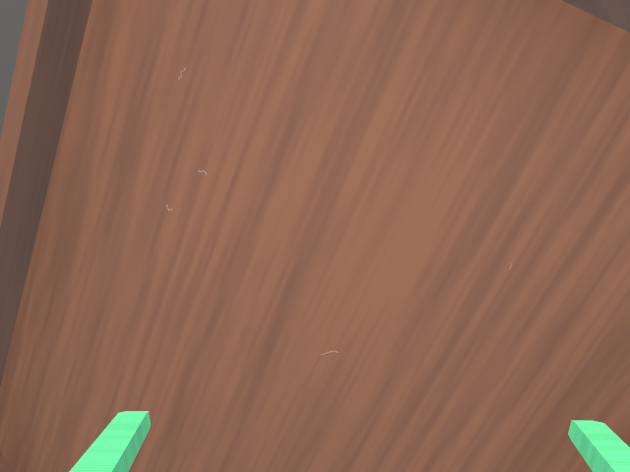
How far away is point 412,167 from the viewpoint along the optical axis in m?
0.120

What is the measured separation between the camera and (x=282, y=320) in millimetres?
136

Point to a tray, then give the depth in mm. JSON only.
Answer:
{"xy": [316, 233], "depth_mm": 128}

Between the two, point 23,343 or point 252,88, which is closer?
point 252,88

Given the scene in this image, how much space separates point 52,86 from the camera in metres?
0.112

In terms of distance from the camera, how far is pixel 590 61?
110mm

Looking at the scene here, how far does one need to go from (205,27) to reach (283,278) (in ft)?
0.250

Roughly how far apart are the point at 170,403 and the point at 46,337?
0.048 metres

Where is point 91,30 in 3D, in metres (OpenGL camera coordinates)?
(-0.063, 0.058, -0.116)

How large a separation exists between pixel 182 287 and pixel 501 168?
4.13 inches

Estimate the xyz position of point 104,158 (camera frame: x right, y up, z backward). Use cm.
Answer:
(-6.4, 2.3, -12.5)

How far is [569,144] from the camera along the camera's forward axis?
0.116 m

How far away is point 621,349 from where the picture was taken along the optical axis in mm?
132

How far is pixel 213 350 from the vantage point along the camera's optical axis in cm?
14.1

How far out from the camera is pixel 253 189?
0.410 feet

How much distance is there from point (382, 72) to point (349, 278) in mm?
62
